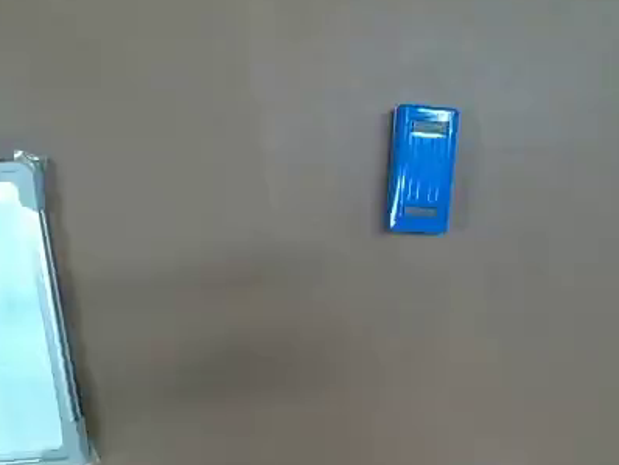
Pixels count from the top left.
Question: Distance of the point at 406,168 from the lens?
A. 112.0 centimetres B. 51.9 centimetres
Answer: B. 51.9 centimetres

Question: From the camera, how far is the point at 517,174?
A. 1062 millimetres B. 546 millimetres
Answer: B. 546 millimetres

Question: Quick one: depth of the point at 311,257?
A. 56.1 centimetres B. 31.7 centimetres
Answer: A. 56.1 centimetres

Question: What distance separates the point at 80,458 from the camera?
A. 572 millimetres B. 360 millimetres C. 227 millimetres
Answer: A. 572 millimetres

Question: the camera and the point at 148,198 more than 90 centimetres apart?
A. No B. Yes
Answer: A. No

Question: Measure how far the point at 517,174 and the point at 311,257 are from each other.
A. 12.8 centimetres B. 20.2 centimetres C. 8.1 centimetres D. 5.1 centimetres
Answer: B. 20.2 centimetres

